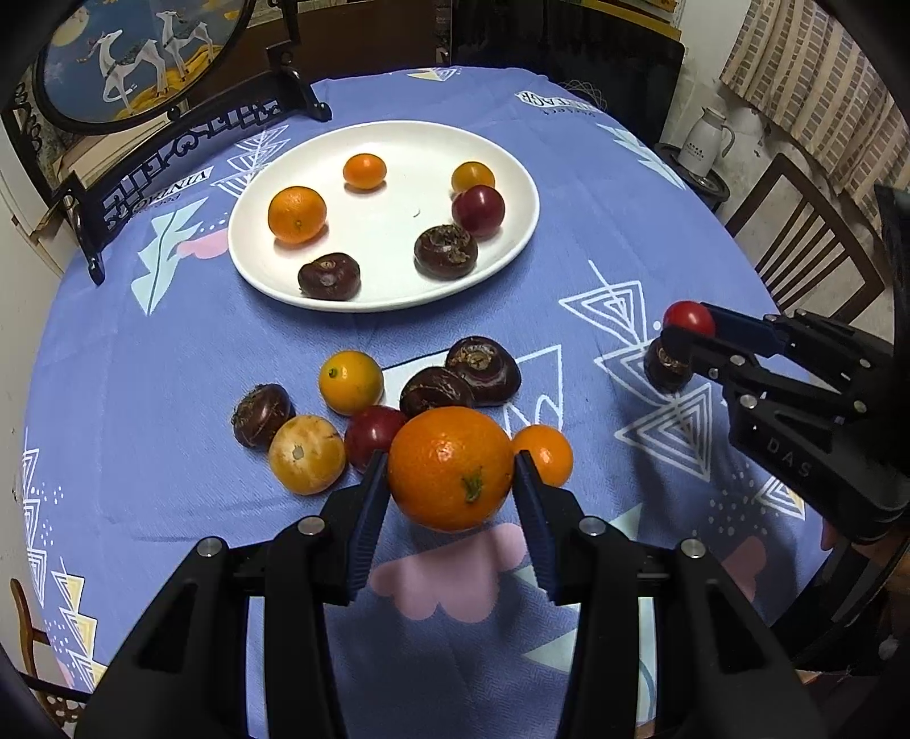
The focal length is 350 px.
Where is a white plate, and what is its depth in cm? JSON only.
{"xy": [377, 227], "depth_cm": 26.0}
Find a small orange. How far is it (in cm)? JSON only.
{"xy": [450, 457], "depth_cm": 10.1}
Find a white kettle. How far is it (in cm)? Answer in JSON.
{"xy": [703, 145], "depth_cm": 83.4}
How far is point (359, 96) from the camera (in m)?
0.406
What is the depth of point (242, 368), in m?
0.210
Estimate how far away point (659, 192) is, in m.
0.315
